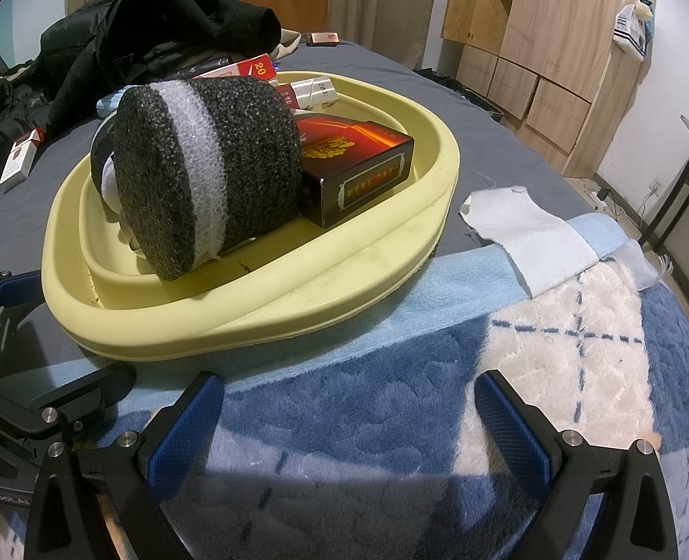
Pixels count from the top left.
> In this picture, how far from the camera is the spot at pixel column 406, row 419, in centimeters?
About 9.7 centimeters
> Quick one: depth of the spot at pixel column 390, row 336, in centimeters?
About 11.7 centimeters
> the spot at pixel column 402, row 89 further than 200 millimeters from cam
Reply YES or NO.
YES
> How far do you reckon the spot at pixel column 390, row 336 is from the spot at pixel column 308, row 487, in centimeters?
About 6.3 centimeters
